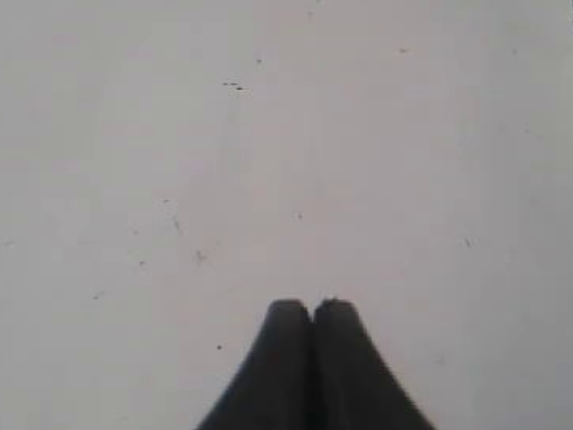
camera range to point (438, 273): 24.5cm.
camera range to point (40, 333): 26.3cm.
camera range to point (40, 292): 27.1cm.
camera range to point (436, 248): 25.0cm.
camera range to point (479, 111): 27.8cm.
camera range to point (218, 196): 28.0cm.
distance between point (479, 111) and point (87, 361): 15.9cm.
